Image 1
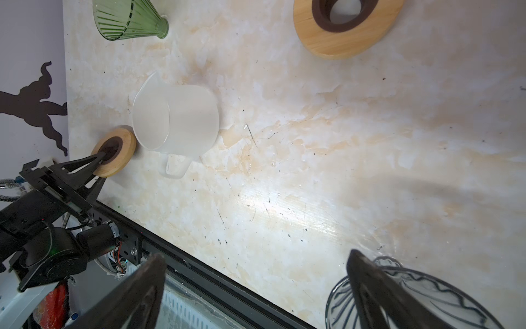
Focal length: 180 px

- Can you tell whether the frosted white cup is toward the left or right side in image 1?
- Left
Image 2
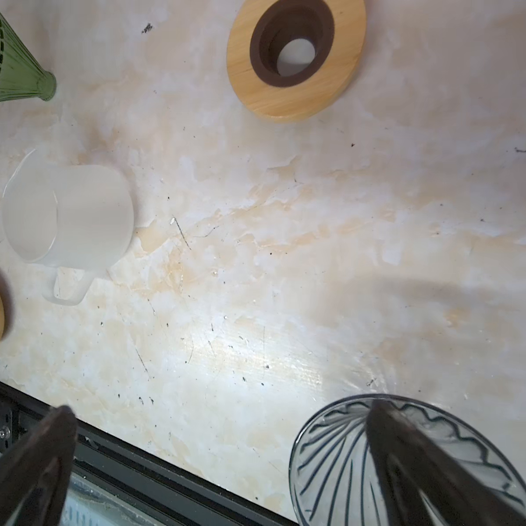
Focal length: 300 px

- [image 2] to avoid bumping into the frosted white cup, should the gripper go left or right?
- Right
